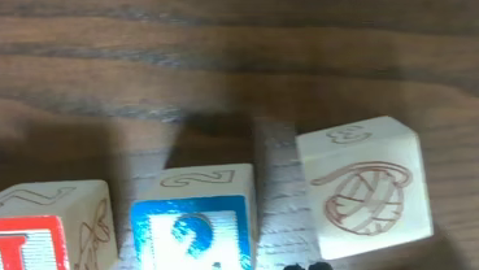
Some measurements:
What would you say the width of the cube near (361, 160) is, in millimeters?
30 mm
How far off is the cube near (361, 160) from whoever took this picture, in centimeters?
10.6 cm
